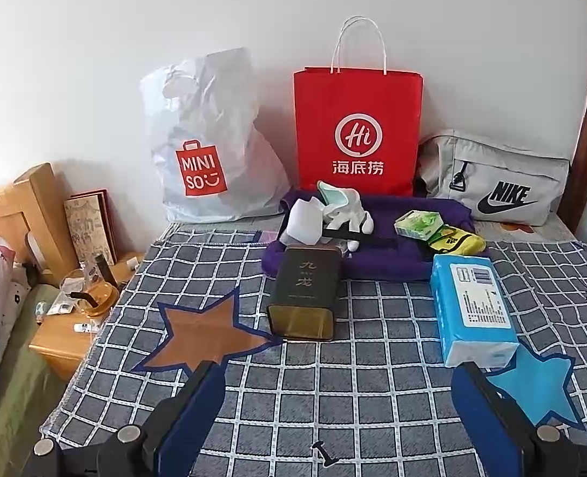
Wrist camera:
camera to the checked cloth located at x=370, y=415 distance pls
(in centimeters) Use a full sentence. The camera is separated from the checked cloth located at x=370, y=415 by 30.7 cm.
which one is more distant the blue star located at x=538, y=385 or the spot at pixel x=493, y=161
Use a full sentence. Comparing the spot at pixel x=493, y=161 and the blue star located at x=538, y=385, the more distant object is the spot at pixel x=493, y=161.
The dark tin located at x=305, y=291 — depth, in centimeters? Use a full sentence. From the viewpoint of this photo, the dark tin located at x=305, y=291 is 38.7 cm away.
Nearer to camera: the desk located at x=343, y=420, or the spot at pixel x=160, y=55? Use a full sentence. Of the desk located at x=343, y=420 and the spot at pixel x=160, y=55, nearest the camera position is the desk located at x=343, y=420.
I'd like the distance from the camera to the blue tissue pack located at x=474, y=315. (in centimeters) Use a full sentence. The blue tissue pack located at x=474, y=315 has a depth from the camera of 33.7 cm.
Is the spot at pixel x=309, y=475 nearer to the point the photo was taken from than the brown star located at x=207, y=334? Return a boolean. True
